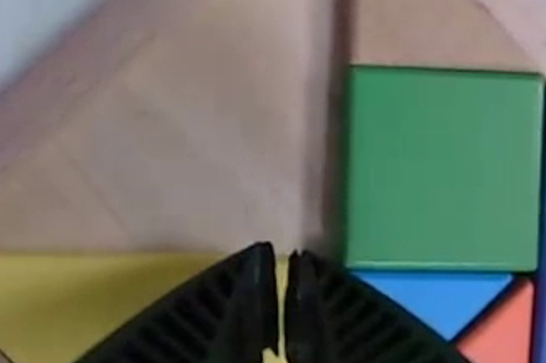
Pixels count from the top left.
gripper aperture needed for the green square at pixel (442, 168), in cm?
3.5 cm

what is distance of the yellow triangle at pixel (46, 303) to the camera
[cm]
13.1 cm

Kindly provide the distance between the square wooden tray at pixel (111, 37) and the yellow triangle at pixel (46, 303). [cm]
4.8 cm

